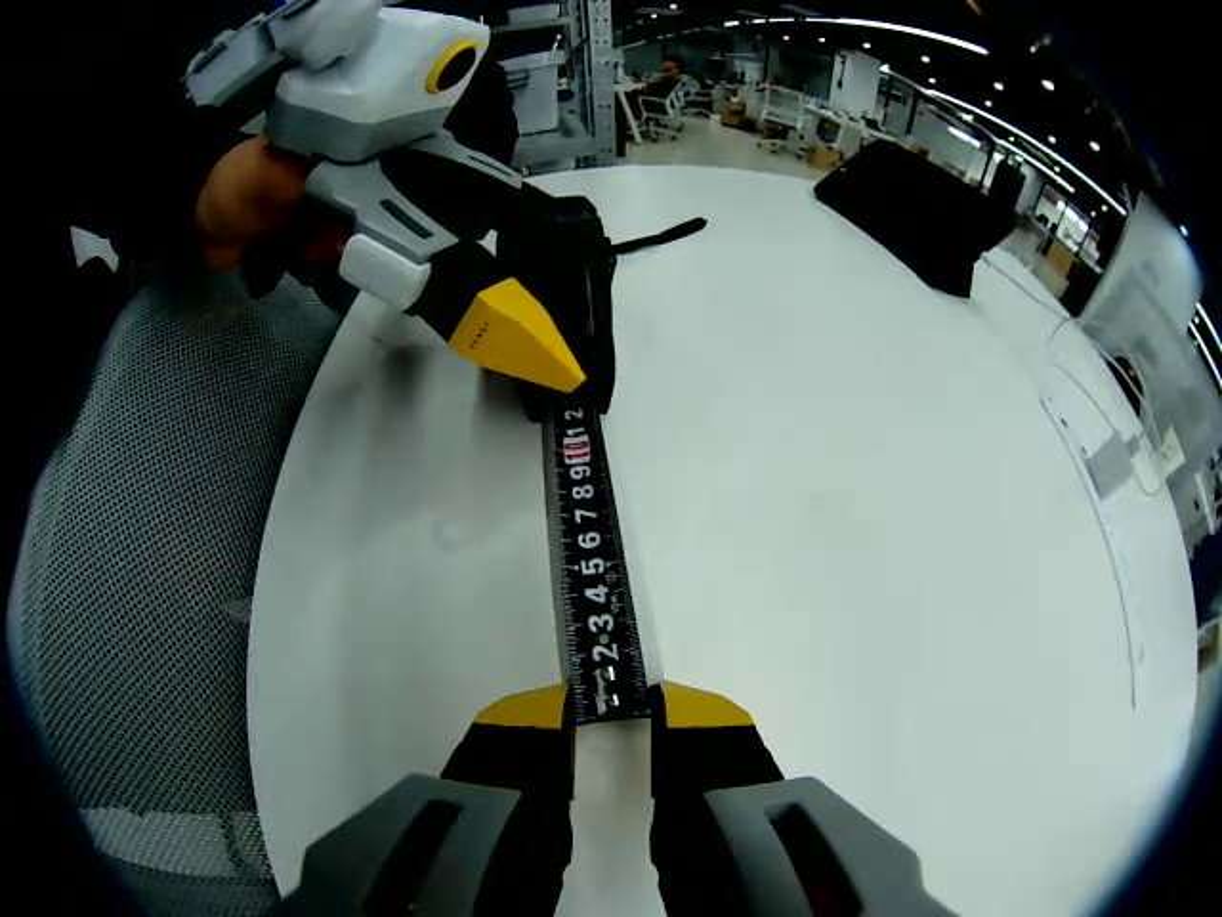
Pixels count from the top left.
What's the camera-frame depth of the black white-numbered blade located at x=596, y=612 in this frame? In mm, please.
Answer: Roughly 115mm.
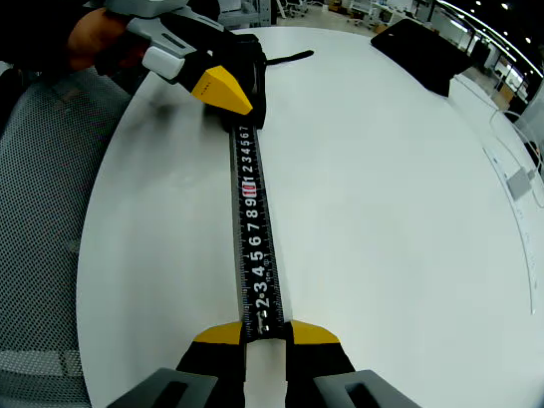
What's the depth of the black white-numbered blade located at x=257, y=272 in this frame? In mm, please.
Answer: Roughly 119mm.
